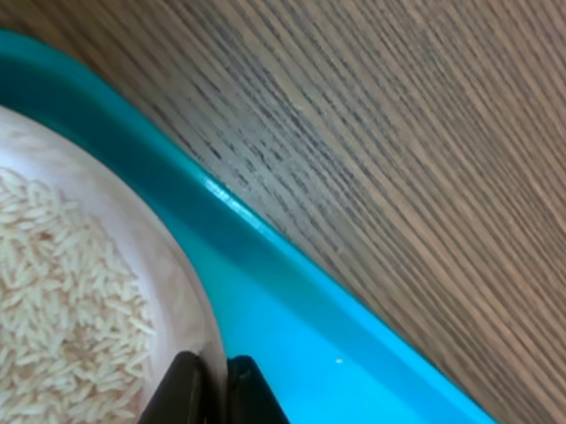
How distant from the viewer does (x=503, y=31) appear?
0.15 meters

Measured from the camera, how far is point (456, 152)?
15.6 cm

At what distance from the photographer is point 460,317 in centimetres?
17.0

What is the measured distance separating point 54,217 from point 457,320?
0.421 ft

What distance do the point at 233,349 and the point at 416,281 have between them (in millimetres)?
61

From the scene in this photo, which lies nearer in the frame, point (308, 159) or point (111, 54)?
point (111, 54)

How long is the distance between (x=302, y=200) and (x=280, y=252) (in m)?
0.02

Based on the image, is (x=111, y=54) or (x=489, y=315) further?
(x=489, y=315)

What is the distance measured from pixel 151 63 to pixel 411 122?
7.5 centimetres

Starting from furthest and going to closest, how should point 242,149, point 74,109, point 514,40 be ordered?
point 514,40 → point 242,149 → point 74,109

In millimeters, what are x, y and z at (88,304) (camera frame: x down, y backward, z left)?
(23, -118, 48)

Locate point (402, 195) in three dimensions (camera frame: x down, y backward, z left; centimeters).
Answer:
(-0.5, -15.2, -3.4)

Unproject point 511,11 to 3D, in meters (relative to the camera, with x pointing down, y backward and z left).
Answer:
(-0.058, -0.152, -0.065)

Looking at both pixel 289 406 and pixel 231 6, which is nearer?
pixel 231 6

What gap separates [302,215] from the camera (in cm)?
14.3

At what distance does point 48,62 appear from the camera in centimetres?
10.8

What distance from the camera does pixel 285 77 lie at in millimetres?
133

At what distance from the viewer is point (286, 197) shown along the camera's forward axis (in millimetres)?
140

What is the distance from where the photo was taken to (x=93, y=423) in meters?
0.12

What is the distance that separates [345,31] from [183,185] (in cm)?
6.0

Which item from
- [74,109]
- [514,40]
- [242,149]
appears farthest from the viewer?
[514,40]

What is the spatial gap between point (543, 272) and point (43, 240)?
6.19 inches

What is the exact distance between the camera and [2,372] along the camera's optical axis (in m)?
0.11
